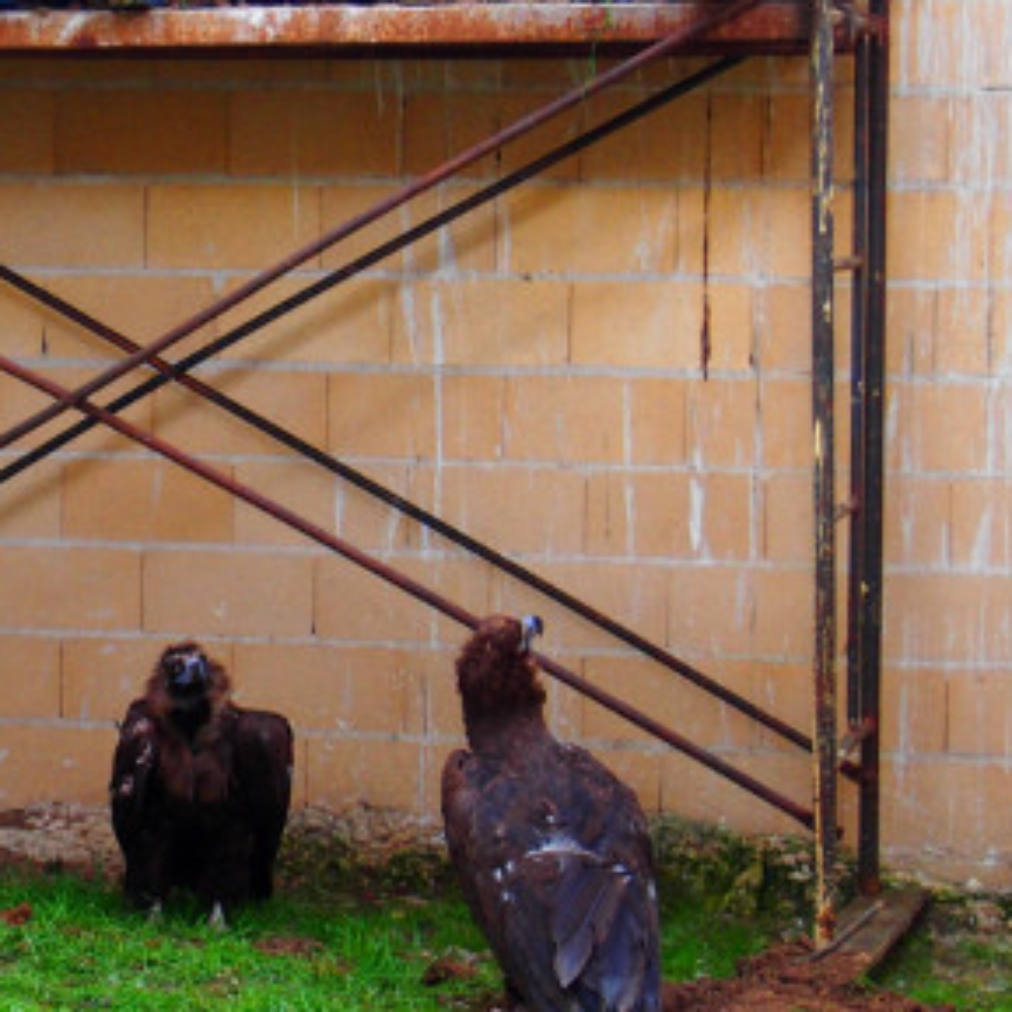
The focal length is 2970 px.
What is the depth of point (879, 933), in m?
7.523
